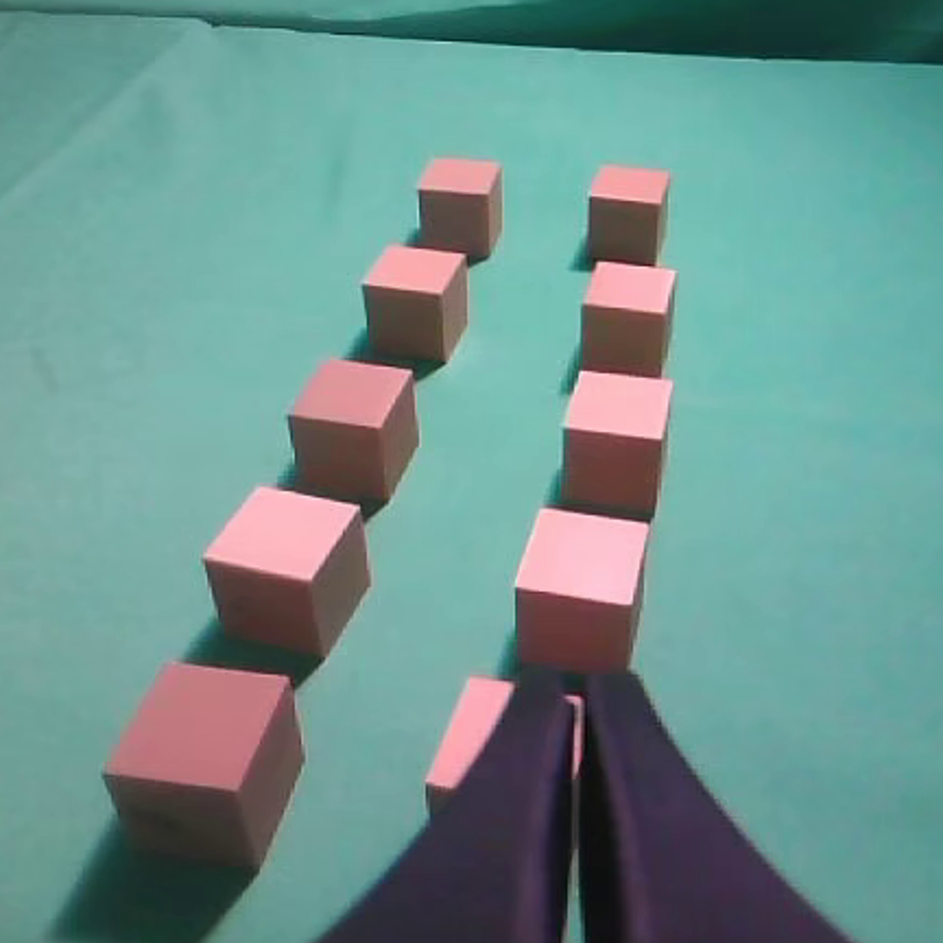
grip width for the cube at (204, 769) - 4.1 centimeters
